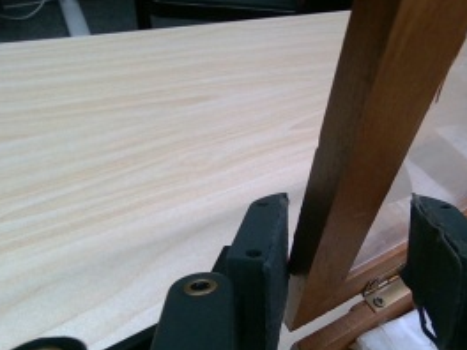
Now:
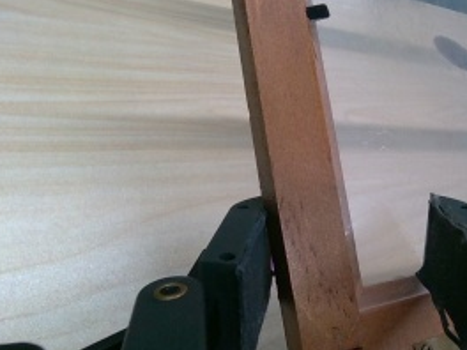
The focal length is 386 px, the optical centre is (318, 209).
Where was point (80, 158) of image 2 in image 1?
[94, 228]
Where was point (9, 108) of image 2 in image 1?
[34, 209]
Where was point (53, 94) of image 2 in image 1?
[61, 189]
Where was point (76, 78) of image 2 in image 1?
[74, 172]
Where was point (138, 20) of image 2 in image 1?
[107, 112]
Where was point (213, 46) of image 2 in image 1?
[170, 113]
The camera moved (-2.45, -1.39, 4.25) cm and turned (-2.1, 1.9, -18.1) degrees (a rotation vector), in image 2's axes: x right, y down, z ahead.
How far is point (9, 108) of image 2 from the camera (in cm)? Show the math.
In image 1: (34, 209)
Lens distortion: small
Corrected for the turn = (34, 209) rotated by (2.1, -1.9, 18.1) degrees = (29, 102)
Shift in x = 29 − 9 = 20 px
Pixels from centre = 29 − 318 = -289 px
Depth = (focal length × move right − pixels from centre × move ahead) ÷ shift = (386 × (-2.45) − (-289) × 4.25) ÷ 20 = (-945.7 − (-1228.25)) ÷ 20 = 282.55 ÷ 20 = 14.1 cm
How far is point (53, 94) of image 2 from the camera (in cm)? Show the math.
In image 1: (61, 189)
Lens distortion: small
Corrected for the turn = (61, 189) rotated by (2.1, -1.9, 18.1) degrees = (62, 91)
Shift in x = 62 − 53 = 9 px, too small to triangulate
Depth ≈ 15.6 cm
